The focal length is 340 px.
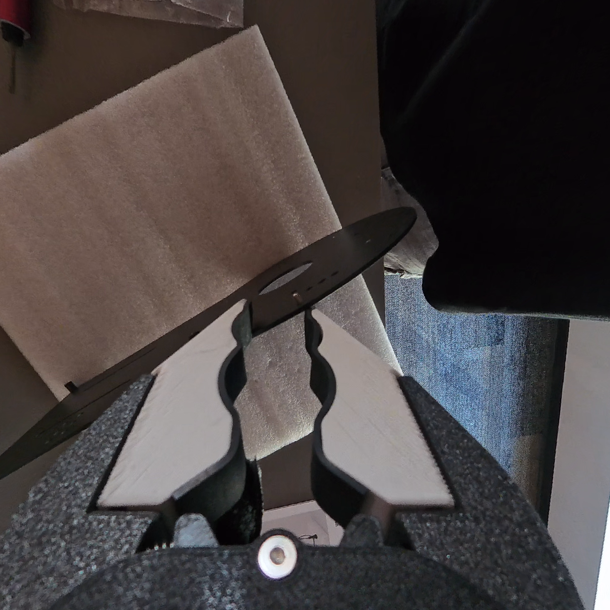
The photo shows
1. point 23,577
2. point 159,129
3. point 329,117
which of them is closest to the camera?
point 23,577

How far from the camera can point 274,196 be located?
0.28 m

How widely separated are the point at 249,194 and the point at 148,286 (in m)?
0.11

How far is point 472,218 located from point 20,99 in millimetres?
408

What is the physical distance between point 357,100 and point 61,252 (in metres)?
0.26

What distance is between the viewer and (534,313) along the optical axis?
0.34 meters

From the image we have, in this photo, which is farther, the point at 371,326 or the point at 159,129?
the point at 371,326

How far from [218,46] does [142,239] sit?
0.15 m

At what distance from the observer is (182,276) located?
271mm

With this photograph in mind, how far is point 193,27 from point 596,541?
7.294 ft

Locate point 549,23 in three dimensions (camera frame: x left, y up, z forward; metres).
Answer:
(-0.165, 0.190, 0.265)

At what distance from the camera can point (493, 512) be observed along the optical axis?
0.06 meters

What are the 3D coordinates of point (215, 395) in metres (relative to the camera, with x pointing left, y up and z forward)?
(0.023, -0.024, 0.083)

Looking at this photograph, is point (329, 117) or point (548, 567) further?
point (329, 117)

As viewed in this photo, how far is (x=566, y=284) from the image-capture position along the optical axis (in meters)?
0.30

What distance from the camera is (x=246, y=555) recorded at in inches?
1.85

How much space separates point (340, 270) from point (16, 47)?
0.913ft

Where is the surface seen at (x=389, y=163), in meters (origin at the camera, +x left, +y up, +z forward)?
(-0.108, 0.182, 0.474)

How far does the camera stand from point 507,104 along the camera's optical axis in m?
0.31

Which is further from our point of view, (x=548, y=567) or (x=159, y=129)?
(x=159, y=129)

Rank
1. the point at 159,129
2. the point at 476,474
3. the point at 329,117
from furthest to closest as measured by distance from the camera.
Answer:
the point at 329,117, the point at 159,129, the point at 476,474

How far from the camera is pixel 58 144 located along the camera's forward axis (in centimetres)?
24.4

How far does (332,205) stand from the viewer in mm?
289
